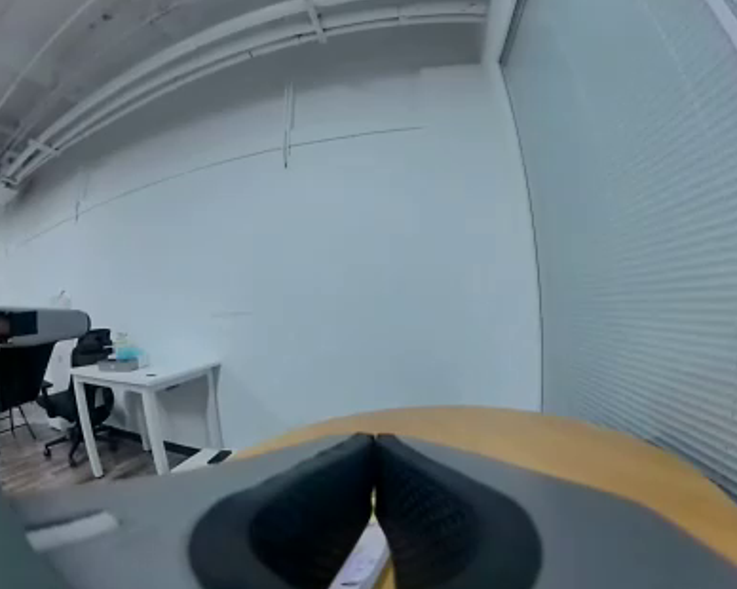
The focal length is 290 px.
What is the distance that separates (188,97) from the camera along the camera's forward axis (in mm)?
2113

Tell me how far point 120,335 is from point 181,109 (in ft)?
6.750

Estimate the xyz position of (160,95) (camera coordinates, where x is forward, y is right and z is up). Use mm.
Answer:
(1685, -1631, 1548)

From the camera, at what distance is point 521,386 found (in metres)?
1.455

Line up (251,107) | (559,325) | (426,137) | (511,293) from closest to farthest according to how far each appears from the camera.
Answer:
(559,325) < (511,293) < (426,137) < (251,107)

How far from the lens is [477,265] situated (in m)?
1.575

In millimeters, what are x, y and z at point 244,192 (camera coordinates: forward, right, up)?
(1894, -890, 725)

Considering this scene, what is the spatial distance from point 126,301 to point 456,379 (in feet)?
8.795

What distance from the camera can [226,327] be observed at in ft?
6.056

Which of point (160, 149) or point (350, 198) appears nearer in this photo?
point (350, 198)

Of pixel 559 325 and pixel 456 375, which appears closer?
pixel 559 325

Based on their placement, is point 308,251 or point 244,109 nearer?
point 308,251

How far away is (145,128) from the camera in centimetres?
219.6

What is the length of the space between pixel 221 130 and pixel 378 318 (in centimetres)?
196.1

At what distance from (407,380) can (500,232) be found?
1.022 m

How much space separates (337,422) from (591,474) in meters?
0.640

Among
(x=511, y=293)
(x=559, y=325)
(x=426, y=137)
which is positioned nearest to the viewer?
(x=559, y=325)

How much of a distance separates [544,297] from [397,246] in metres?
0.858

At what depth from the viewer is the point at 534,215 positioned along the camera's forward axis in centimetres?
114.4

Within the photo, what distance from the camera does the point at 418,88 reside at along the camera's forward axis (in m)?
1.719

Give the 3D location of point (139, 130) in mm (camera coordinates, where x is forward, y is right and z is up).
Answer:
(2212, -2319, 1657)

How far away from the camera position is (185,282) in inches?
76.27

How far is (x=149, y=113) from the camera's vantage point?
2.210m
